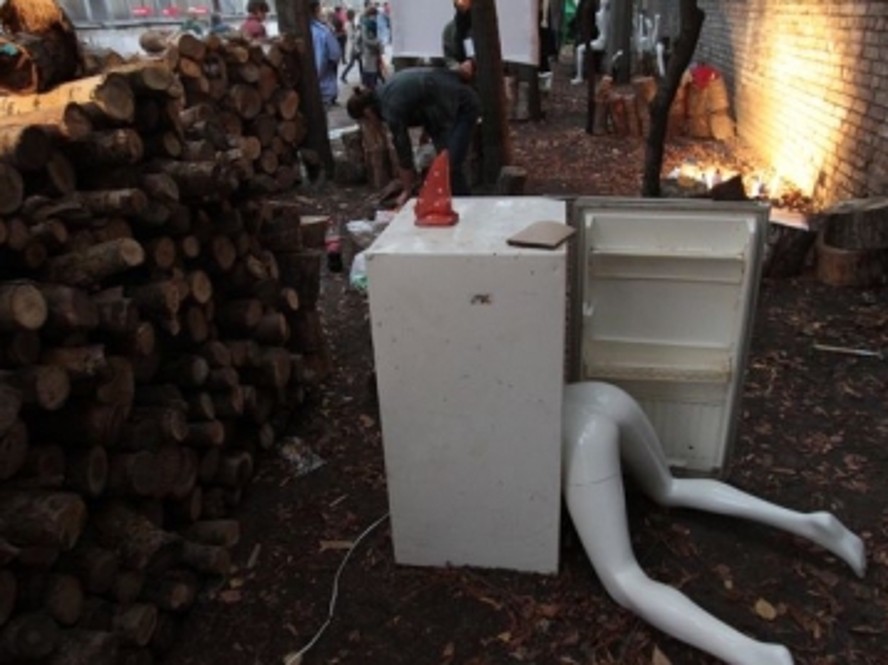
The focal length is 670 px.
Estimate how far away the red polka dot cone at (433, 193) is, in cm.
242.2
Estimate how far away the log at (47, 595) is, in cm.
206.1
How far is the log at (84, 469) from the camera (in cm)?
224.6
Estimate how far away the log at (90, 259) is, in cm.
230.5
